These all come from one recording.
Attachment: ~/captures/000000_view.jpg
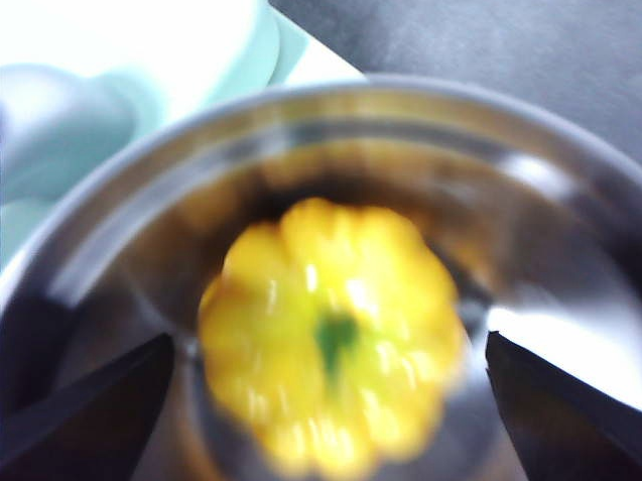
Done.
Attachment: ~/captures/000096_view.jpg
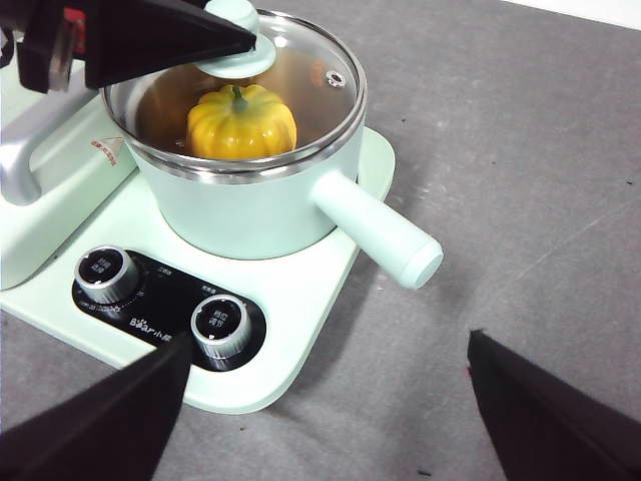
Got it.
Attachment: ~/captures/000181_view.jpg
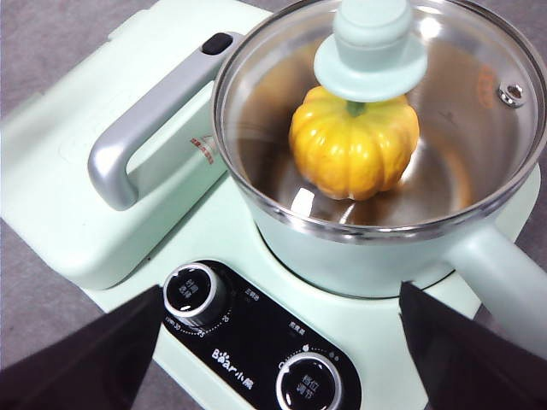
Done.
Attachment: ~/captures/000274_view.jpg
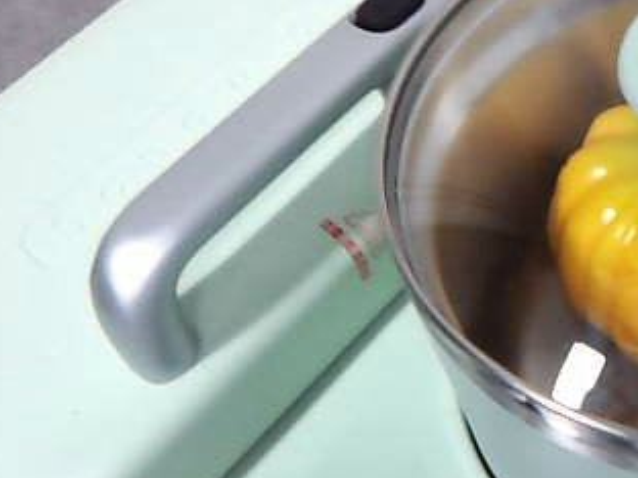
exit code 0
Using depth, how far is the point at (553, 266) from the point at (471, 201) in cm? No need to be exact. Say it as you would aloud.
four centimetres

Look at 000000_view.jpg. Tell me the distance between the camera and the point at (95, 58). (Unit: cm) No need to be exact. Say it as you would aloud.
fourteen centimetres

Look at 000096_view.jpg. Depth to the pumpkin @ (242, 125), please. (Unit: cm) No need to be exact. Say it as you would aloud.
thirty-two centimetres

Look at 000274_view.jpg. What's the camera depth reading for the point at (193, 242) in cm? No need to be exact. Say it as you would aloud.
twenty-four centimetres

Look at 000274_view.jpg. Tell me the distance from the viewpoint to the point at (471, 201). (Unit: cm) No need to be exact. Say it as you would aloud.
twenty-three centimetres

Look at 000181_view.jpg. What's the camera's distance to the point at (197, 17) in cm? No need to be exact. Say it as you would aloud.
thirty-three centimetres

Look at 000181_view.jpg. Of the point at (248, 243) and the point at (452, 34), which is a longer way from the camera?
the point at (248, 243)

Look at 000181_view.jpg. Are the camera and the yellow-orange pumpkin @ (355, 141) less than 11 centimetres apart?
no

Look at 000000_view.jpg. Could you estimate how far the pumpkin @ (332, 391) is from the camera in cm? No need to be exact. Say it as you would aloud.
twelve centimetres

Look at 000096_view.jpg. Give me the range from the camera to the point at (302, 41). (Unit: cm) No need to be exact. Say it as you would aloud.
thirty-one centimetres

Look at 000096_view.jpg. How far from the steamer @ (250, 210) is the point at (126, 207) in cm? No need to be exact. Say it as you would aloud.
twelve centimetres

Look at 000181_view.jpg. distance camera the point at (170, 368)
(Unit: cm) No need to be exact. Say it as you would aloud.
twenty-two centimetres

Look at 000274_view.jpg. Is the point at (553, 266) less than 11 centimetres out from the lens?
no

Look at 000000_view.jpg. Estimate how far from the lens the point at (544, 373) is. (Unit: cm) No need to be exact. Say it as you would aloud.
nine centimetres

